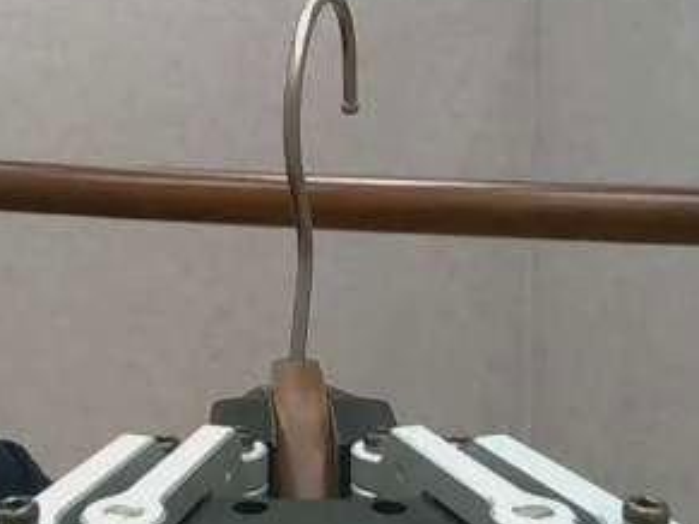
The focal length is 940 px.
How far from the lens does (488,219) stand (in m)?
0.38

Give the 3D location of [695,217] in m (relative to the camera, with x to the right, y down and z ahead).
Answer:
(0.133, -0.018, 0.379)

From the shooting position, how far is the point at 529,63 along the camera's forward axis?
1363 millimetres

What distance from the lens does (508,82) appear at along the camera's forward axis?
1.37 meters

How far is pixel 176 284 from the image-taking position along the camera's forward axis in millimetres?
1205

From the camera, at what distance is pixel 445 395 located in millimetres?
1327

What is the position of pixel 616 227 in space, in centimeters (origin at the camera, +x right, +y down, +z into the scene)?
(10.3, -1.4, 38.0)

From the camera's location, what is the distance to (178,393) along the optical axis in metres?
1.21

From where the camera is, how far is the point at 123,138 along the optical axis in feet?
3.87

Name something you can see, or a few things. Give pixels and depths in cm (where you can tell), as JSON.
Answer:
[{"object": "horizontal bar", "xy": [503, 207], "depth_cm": 37.7}, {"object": "metal hook", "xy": [294, 118]}]

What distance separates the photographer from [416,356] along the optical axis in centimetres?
131.9
